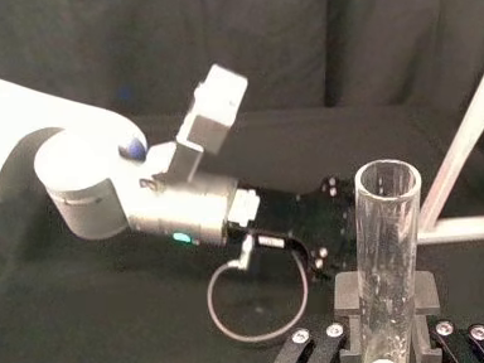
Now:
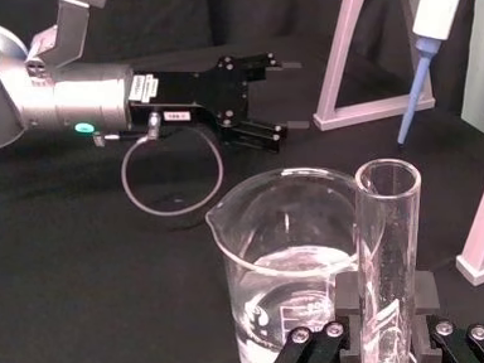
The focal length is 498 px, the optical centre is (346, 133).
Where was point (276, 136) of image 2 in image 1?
hidden
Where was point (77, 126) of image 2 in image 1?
[175, 235]
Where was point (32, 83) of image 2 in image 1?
[142, 191]
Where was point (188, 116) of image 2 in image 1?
[282, 243]
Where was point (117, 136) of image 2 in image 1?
[212, 241]
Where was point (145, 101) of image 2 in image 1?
[243, 224]
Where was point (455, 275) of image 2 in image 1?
out of view
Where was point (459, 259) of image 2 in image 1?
out of view
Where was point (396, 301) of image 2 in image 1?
moved
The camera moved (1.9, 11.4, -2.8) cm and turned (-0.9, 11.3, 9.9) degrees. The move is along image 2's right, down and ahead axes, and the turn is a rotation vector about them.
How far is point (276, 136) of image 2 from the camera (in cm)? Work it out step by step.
Same point in image 1: hidden, so can't triangulate
Depth by eye ≈ 42.2 cm
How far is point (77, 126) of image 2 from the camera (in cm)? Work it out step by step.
Same point in image 1: (175, 235)
Lens distortion: small
Without the rotation = (175, 235) rotated by (0.9, -11.3, -9.9) degrees = (79, 275)
Disparity in y = 275 - 126 = 149 px
Pixels from centre = 275 - 133 = 142 px
Depth = (focal length · move down - pixels from centre · move ahead) / disparity = (498 · 11.4 - 142 · (-2.8)) / 149 = (5677.2 - (-397.6)) / 149 = 6074.8 / 149 = 40.8 cm
